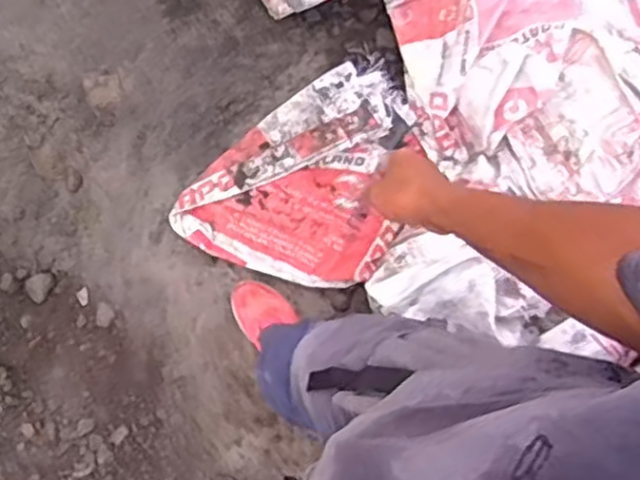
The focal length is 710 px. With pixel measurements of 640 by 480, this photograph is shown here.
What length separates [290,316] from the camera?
4.248 feet

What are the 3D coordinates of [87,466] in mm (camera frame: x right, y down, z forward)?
(-429, 414, 1251)

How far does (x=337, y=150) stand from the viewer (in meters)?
1.394

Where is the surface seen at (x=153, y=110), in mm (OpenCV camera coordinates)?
(-344, -263, 1402)

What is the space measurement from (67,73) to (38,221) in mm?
310

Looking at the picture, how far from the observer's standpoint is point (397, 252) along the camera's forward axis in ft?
3.932

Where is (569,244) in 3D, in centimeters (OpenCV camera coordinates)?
(16.1, 0.3, 51.9)

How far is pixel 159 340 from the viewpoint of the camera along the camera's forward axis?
1.315 m

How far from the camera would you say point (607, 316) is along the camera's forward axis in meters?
0.505

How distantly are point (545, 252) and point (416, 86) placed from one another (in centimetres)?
91.5

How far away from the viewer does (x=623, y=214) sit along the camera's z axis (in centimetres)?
50.3

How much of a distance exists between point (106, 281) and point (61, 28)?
532 millimetres

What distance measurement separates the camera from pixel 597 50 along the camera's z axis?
1333 millimetres

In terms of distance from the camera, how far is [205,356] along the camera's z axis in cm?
132.0

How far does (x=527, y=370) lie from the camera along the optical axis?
1.755 ft
